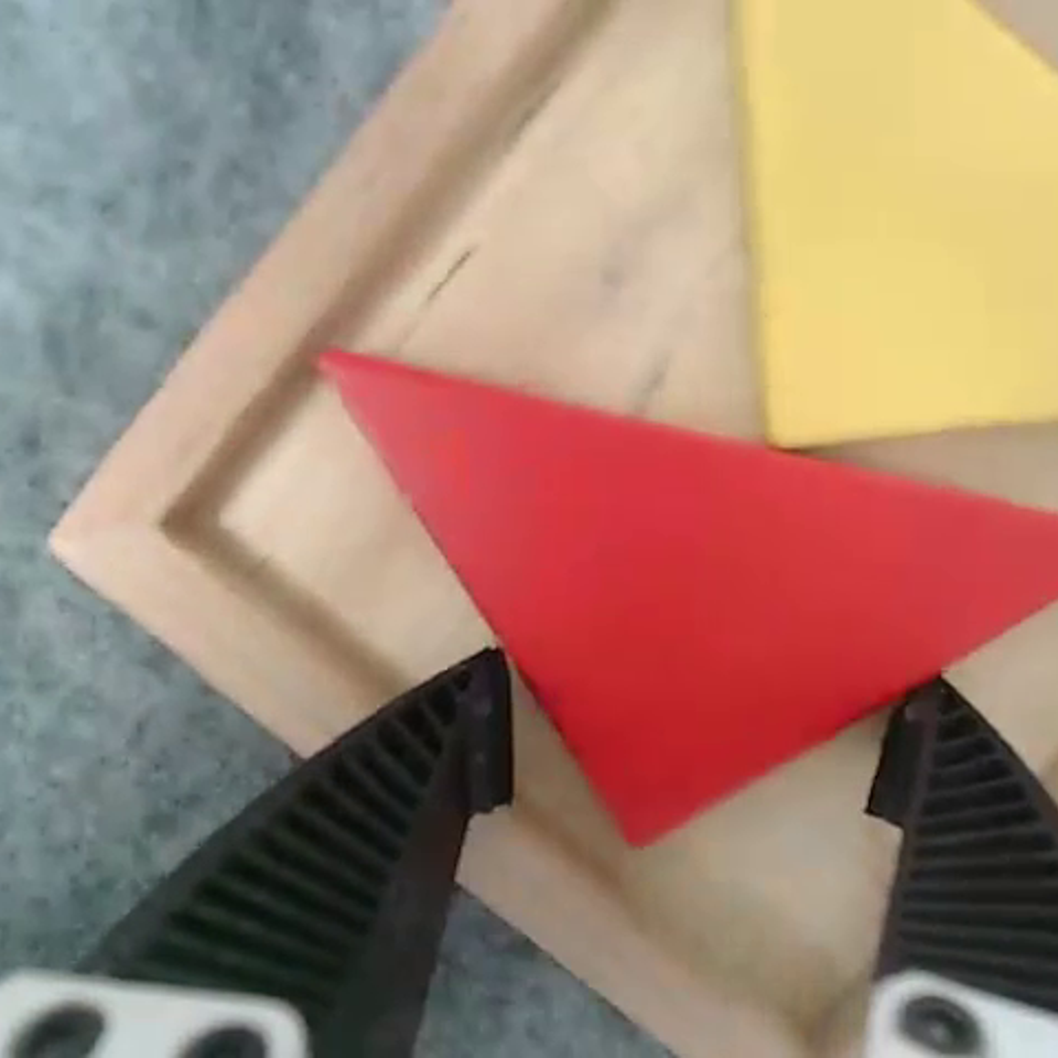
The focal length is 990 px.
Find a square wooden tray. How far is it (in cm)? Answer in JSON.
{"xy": [525, 221], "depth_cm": 11.9}
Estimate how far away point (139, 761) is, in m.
0.126
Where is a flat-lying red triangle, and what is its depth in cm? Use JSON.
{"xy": [702, 600], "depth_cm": 11.5}
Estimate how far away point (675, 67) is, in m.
0.117
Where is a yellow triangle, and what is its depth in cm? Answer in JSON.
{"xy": [977, 258], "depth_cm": 11.0}
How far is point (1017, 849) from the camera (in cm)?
9.0
